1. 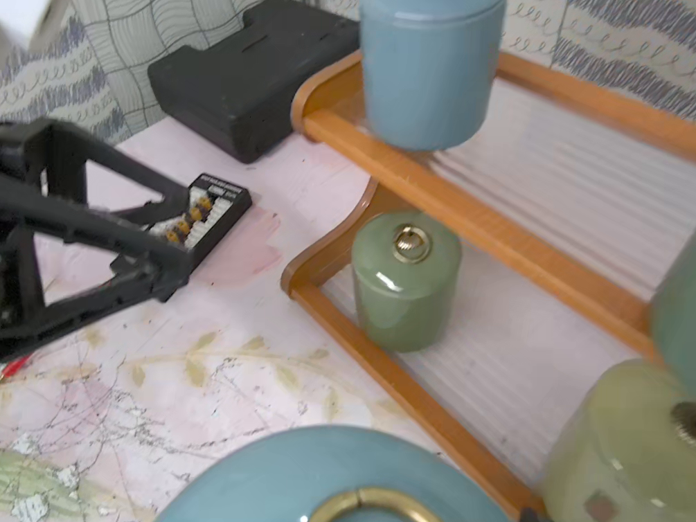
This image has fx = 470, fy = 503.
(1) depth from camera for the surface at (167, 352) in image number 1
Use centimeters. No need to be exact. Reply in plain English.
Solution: About 39 cm.
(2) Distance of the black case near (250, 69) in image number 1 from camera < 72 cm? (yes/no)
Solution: yes
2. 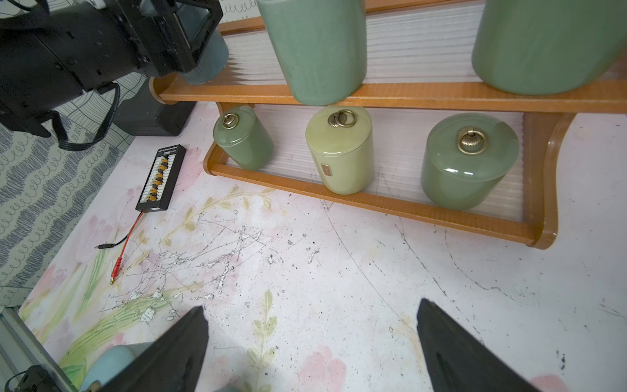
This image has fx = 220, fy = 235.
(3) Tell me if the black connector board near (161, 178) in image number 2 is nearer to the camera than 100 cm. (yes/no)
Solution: yes
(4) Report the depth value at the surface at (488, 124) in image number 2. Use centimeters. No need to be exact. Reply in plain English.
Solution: About 20 cm.
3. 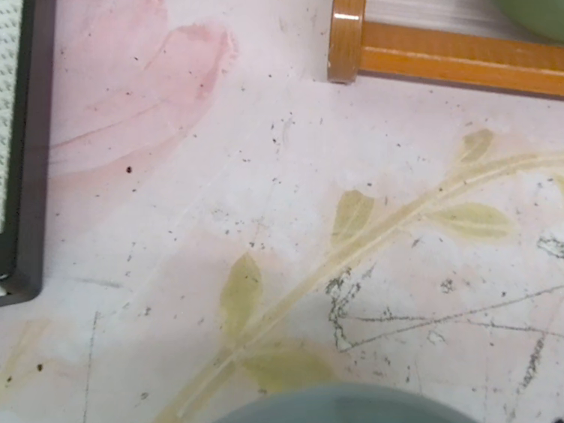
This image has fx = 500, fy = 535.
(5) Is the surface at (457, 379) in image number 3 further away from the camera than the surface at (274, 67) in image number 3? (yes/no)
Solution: no
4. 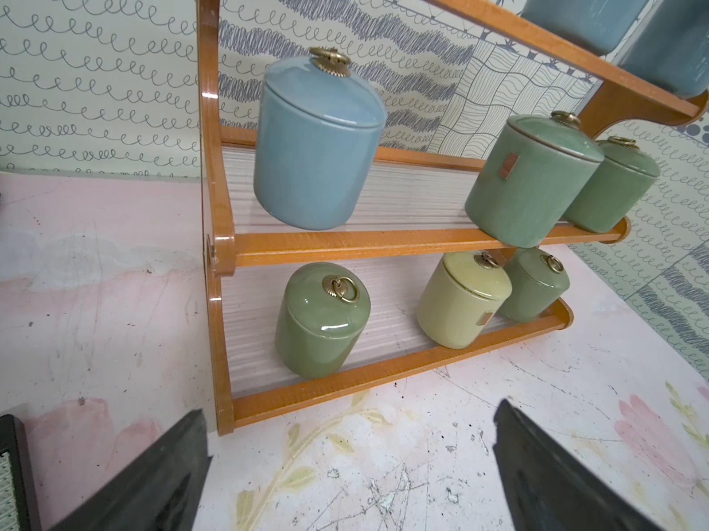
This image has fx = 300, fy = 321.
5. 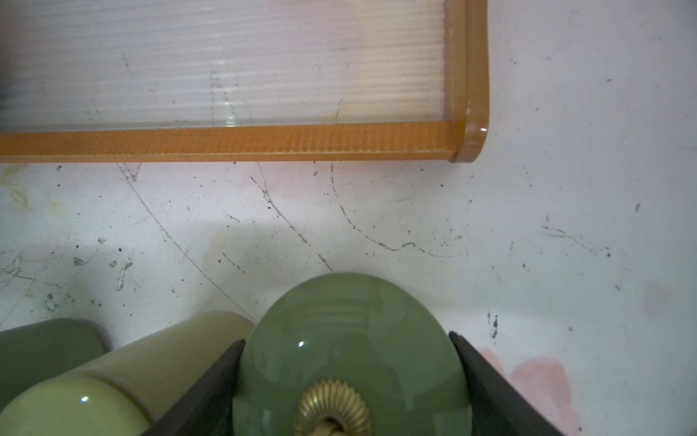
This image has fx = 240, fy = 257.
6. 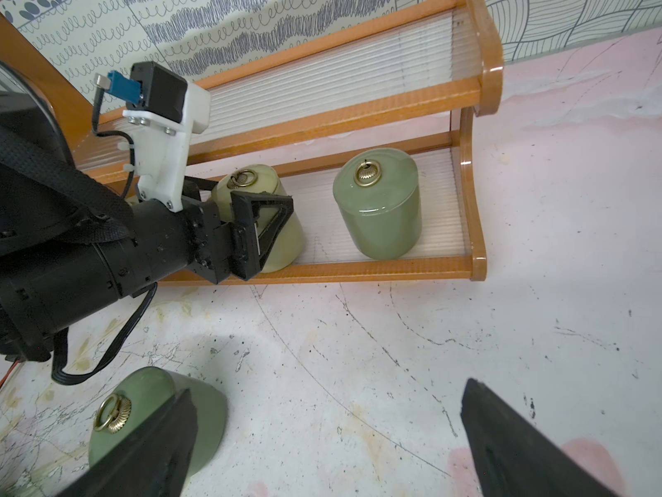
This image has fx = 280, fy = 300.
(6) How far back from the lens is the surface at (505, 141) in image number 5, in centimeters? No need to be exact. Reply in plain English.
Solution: Maybe 16 cm.
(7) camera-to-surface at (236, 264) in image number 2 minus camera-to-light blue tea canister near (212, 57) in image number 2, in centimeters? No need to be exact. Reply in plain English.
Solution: The surface at (236, 264) in image number 2 is 7 cm farther back.
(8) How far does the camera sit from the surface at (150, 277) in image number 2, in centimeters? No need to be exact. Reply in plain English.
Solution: Its depth is about 39 cm.
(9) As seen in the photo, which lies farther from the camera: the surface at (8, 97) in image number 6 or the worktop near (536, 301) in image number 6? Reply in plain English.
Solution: It's the worktop near (536, 301) in image number 6.
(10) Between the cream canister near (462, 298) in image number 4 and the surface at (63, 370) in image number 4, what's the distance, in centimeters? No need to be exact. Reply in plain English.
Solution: 36 cm
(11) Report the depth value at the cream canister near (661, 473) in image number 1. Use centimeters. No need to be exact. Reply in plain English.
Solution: Estimated at 21 cm.
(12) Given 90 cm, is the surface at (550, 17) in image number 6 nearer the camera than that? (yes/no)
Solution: yes
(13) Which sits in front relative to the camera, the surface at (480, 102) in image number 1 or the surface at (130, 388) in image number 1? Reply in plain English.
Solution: The surface at (480, 102) in image number 1 is nearer the lens.
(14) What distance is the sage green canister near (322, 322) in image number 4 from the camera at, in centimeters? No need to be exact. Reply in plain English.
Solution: 23 cm or so.
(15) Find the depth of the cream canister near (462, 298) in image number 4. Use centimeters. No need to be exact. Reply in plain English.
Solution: About 31 cm.
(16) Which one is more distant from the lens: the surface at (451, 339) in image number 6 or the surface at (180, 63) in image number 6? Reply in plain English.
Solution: The surface at (180, 63) in image number 6 lies farther out.
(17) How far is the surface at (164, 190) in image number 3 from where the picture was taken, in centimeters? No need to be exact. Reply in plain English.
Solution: 18 cm, roughly.
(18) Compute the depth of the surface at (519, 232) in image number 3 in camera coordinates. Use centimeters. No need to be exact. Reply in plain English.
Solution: Roughly 17 cm from the viewpoint.
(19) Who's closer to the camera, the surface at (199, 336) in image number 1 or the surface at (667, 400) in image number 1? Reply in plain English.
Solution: The surface at (667, 400) in image number 1 is nearer the lens.
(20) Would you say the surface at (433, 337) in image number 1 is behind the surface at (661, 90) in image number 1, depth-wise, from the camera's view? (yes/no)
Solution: no
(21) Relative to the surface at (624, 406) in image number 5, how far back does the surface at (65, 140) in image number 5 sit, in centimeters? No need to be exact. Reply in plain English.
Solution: Looks like 4 cm.
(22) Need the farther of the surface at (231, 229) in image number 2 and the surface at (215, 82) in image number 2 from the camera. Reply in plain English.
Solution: The surface at (231, 229) in image number 2 is deeper.
